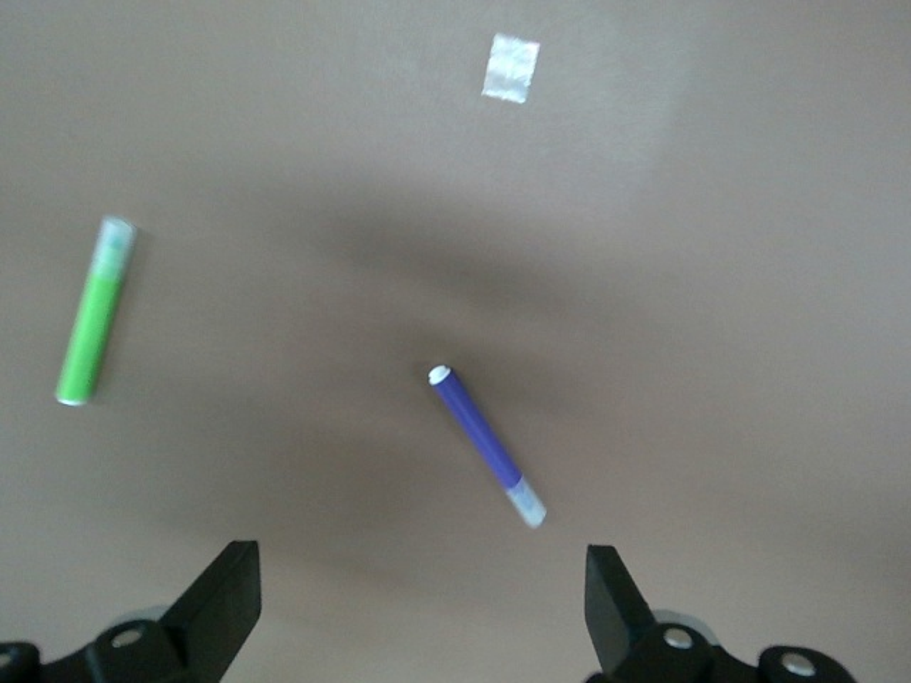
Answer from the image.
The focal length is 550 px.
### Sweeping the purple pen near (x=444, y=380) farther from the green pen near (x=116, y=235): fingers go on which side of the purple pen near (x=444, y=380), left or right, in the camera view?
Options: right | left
left

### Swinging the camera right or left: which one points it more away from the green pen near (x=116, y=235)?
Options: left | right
right

